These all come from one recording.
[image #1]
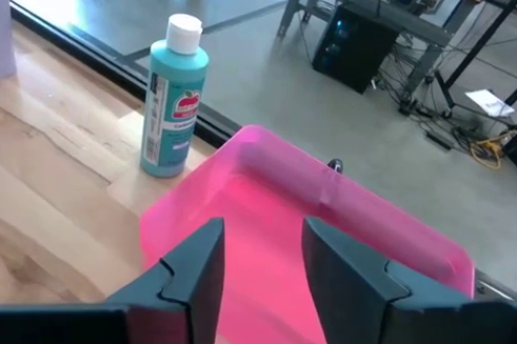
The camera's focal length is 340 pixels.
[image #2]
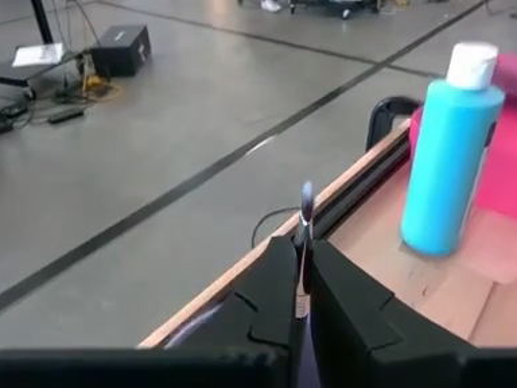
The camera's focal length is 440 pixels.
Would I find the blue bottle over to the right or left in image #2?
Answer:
right
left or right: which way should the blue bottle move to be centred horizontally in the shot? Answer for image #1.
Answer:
right
